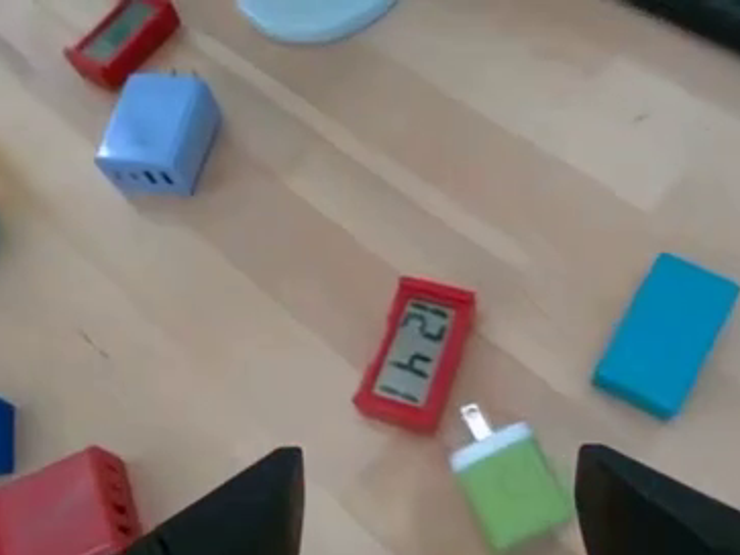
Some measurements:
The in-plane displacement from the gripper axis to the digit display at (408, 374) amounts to 0.1 centimeters to the left and 4.5 centimeters down.
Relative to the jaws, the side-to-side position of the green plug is 2.9 centimeters to the right.
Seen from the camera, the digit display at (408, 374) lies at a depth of 27.6 centimeters.
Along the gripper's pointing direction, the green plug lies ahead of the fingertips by 11.2 centimeters.
